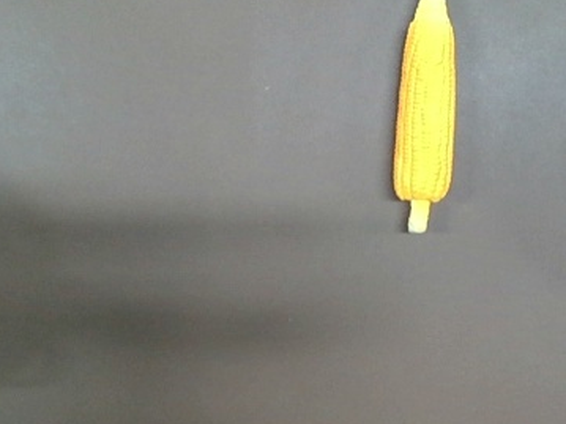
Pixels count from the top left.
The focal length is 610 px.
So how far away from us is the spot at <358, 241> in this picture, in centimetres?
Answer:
Roughly 55.9 cm
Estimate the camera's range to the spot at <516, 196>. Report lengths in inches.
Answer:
Roughly 21.0 in
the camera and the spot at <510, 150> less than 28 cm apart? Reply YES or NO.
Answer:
NO
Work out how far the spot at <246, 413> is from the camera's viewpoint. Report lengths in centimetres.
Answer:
Roughly 59.5 cm
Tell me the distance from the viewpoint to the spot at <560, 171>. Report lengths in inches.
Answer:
Roughly 20.7 in
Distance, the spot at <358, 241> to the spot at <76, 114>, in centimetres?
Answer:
Roughly 28.2 cm
